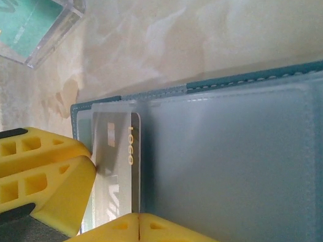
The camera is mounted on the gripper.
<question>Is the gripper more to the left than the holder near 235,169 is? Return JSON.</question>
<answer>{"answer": true}</answer>
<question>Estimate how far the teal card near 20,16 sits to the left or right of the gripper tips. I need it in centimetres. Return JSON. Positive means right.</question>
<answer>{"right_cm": -7.5}</answer>
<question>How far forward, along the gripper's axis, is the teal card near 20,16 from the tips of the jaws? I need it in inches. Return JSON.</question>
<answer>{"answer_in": 4.1}</answer>
